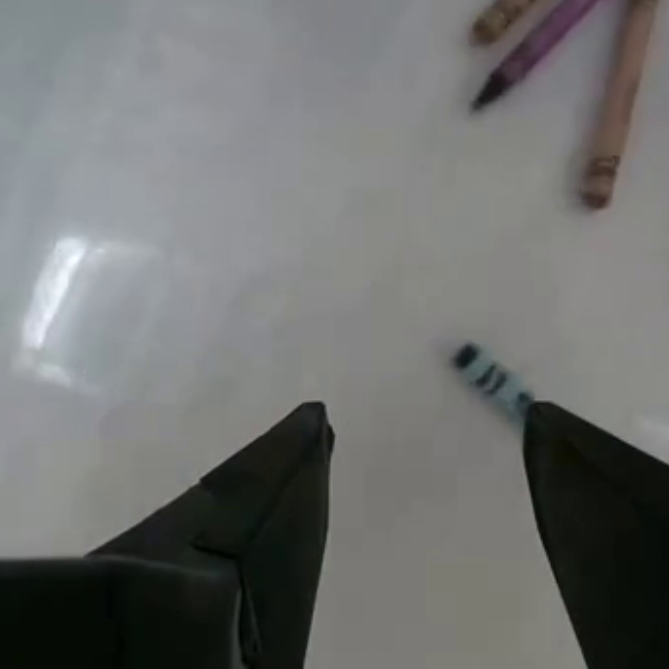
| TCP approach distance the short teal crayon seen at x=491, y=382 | 7.5 centimeters. |
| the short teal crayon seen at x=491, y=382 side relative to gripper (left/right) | Right. |
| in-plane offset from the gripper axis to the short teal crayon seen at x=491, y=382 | Right by 2.6 centimeters; down by 2.5 centimeters. |
